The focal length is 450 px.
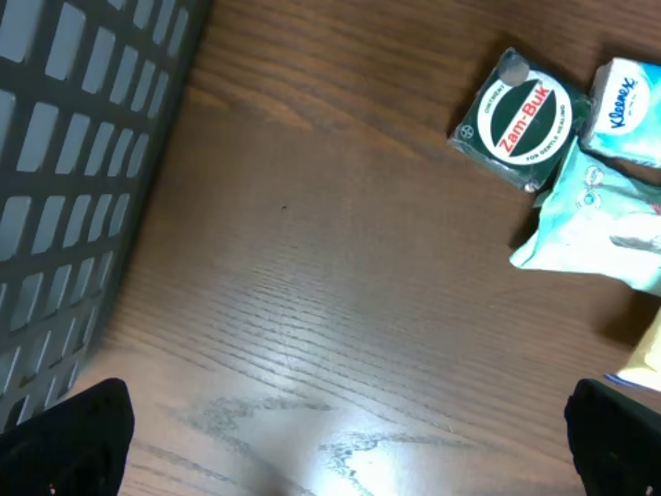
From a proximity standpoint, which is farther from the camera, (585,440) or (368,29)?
(368,29)

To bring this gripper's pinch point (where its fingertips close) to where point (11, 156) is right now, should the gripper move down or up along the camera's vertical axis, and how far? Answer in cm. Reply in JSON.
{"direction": "up", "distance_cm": 6.6}

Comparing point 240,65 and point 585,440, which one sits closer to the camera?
point 585,440

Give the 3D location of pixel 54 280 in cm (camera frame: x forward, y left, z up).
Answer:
(21.5, 13.1, -1.5)

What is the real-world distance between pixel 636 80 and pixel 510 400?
0.708 ft

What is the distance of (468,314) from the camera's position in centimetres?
30.0

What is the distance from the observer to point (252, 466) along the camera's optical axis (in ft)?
1.061

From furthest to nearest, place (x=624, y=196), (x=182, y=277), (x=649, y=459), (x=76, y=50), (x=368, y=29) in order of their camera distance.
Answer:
(x=182, y=277), (x=368, y=29), (x=624, y=196), (x=76, y=50), (x=649, y=459)

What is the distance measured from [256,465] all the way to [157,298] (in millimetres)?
139

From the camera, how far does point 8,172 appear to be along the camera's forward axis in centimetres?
15.8

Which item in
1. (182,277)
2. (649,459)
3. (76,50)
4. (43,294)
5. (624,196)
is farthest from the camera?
(182,277)

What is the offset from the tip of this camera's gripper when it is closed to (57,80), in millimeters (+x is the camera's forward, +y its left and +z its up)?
(70, 102, 95)

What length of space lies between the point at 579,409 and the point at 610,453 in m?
0.013

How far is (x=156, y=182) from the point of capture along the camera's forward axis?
0.312 m

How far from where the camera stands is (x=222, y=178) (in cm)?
30.8

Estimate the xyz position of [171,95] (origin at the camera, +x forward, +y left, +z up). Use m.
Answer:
(0.277, 0.098, 0.094)

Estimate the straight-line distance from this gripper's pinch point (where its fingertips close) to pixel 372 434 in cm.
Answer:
24.0

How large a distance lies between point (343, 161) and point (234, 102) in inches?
3.28

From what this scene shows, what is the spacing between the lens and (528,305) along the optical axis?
0.296 metres

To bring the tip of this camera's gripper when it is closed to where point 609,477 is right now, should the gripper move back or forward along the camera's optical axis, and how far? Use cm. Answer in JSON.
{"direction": "back", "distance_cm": 1.8}

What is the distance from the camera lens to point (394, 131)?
0.967 ft

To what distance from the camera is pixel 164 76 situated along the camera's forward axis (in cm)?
25.3

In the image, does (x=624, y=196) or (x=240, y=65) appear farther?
(x=240, y=65)

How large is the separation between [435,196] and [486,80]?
3.04 inches

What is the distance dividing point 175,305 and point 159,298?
0.013m

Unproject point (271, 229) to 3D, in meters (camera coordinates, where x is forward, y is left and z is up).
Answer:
(0.308, 0.040, 0.013)

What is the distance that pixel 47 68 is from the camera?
0.519ft
